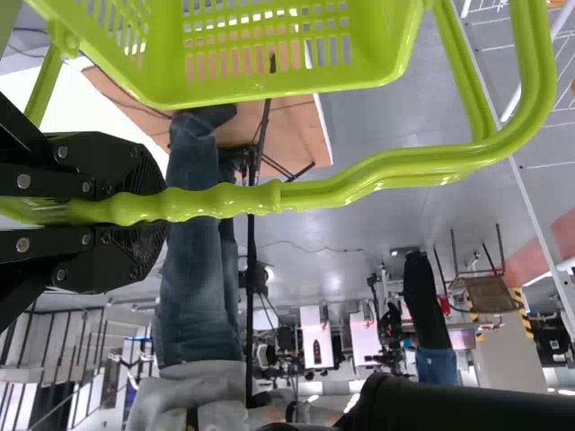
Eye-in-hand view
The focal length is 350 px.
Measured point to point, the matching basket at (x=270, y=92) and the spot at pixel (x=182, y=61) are 3.9 inches apart.
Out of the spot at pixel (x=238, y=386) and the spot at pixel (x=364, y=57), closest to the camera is the spot at pixel (x=364, y=57).
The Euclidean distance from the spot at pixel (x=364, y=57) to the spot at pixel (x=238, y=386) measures 39.6 inches.
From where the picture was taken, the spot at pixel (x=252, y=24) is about 13.5 inches away.
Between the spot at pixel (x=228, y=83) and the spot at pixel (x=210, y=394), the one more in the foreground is the spot at pixel (x=228, y=83).
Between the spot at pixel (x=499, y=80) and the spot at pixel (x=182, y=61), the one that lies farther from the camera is the spot at pixel (x=499, y=80).
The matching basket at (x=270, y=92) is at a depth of 13.4 inches.
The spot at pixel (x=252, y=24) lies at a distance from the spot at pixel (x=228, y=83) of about 2.4 inches.
